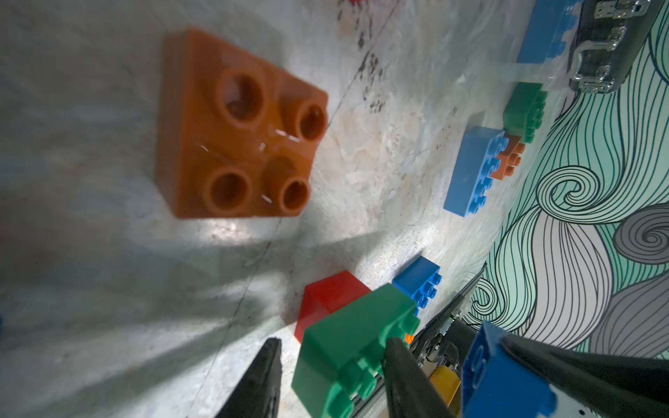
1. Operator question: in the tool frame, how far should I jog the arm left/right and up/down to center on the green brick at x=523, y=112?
right by 0.186 m; up by 0.068 m
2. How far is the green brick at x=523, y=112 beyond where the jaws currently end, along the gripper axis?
0.178 m
